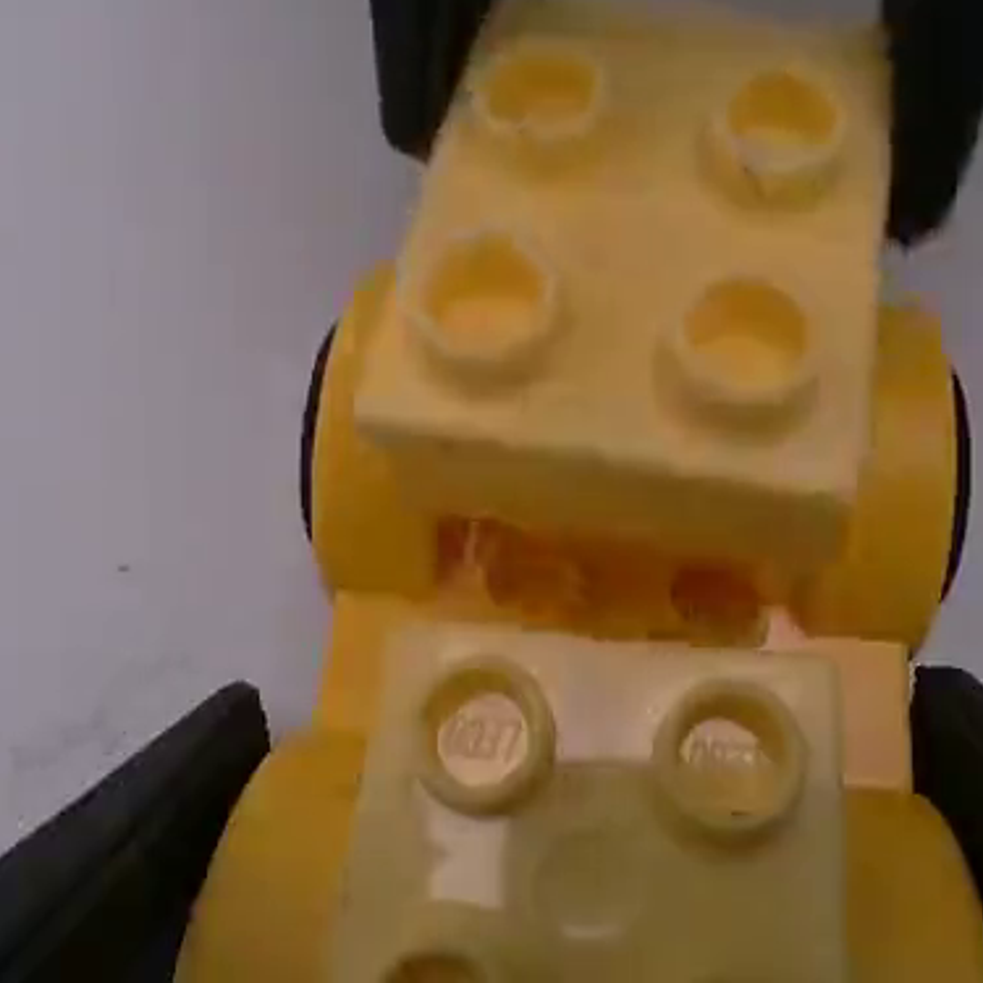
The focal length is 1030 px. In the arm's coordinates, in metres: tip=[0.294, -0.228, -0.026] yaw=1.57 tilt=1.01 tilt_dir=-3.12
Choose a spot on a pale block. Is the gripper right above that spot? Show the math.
Pale block: pixel (617, 276)
Where the gripper would land: (591, 735)
Offset right in the image ~ 0.004 m
Offset up in the image ~ 0.019 m
Image right, in the arm's axes = (cos(yaw), sin(yaw)) = (cos(1.57), sin(1.57)) = (0.001, 1.000)
Image up, in the arm's axes = (-sin(yaw), cos(yaw)) = (-1.000, 0.001)
Move = offset right * image right + offset up * image up = 0.004 * (0.001, 1.000) + 0.019 * (-1.000, 0.001) = (-0.019, 0.004) m
Target = tip + move = (0.294, -0.228) + (-0.019, 0.004) = (0.275, -0.224) m
Distance to move = sqrt((-0.019)**2 + 0.004**2) = 0.019 m
Lined up (within 0.02 m)? 0.019 < 0.02, so yes
